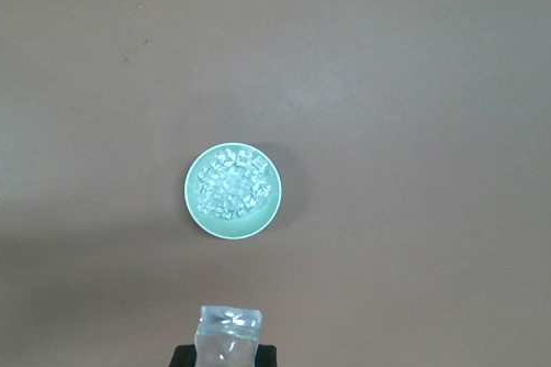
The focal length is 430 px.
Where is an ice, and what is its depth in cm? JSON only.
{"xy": [226, 338], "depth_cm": 15.6}
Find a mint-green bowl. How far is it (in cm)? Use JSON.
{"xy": [239, 228], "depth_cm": 61.8}
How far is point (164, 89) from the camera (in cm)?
61.5
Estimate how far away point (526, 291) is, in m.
0.663
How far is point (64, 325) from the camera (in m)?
0.674
